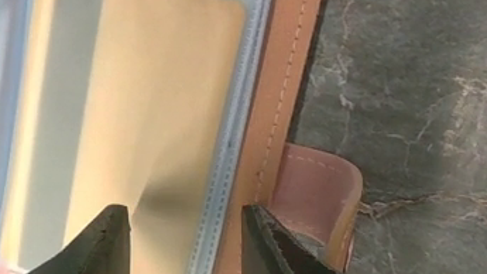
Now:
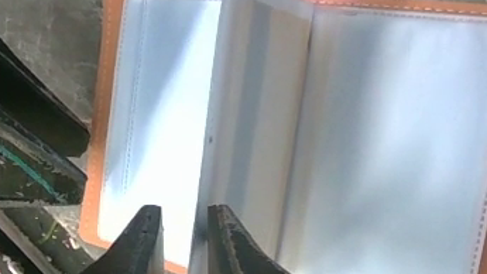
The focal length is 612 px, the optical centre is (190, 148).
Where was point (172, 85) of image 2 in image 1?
out of view
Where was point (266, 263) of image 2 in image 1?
on the gripper
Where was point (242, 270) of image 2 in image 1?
on the gripper
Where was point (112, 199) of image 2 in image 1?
out of view
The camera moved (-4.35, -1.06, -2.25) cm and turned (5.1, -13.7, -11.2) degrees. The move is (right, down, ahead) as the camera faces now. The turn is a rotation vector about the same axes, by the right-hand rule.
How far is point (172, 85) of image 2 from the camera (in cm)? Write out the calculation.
In image 1: out of view, so can't triangulate
Estimated depth ≈ 21.6 cm
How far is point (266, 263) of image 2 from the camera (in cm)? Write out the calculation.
In image 1: it moves with the camera, so can't triangulate
Estimated depth ≈ 10.2 cm
